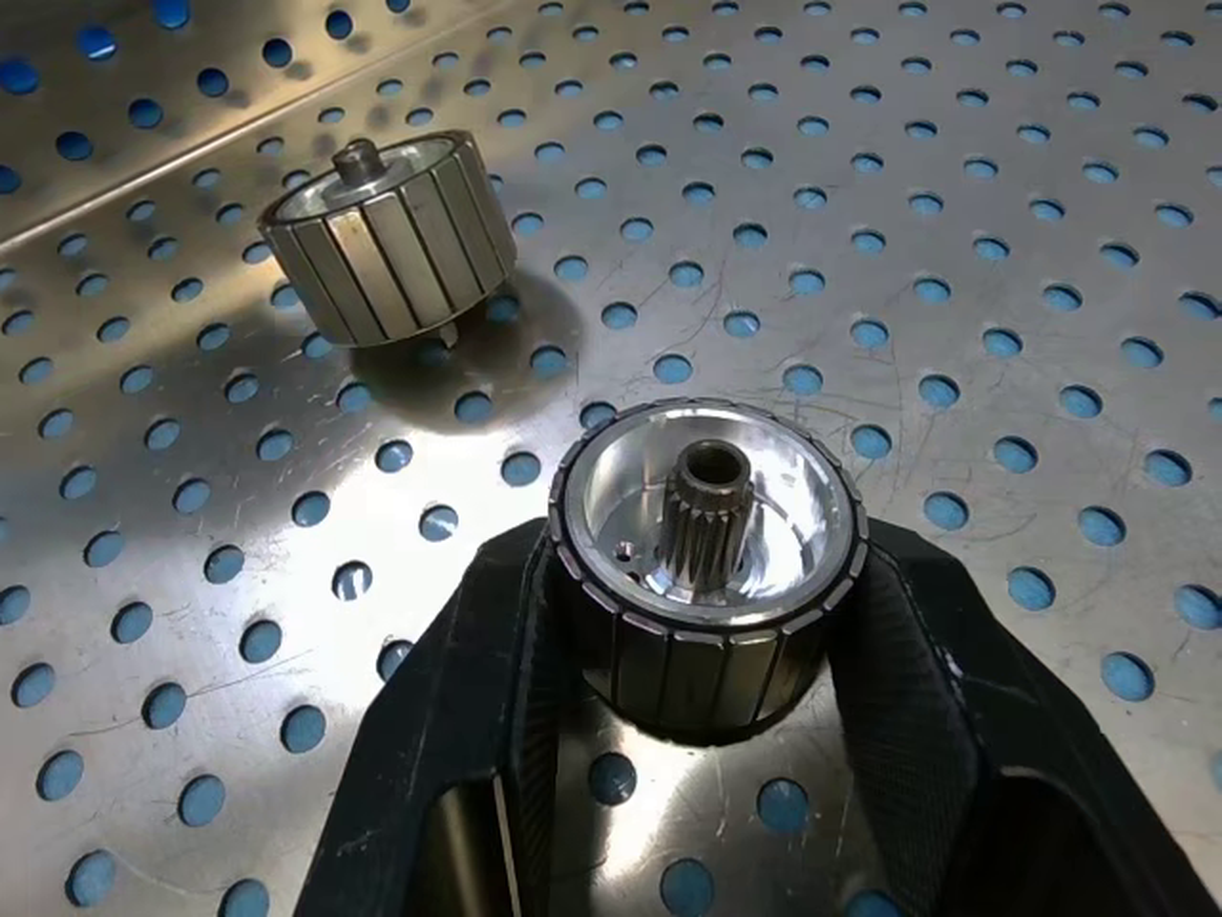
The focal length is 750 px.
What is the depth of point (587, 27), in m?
0.20
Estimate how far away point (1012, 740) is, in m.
0.06
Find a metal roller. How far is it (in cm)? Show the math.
Pixel: (392, 243)
Edges: (300, 297), (491, 189)
Apparent span = √((491 − 300)² + (297 − 189)²) = 219 px
Actual span ≈ 3.7 cm
Distance = focal length × actual span / apparent span = 750 × 3.7 / 219 = 12.7 cm
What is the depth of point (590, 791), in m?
0.10
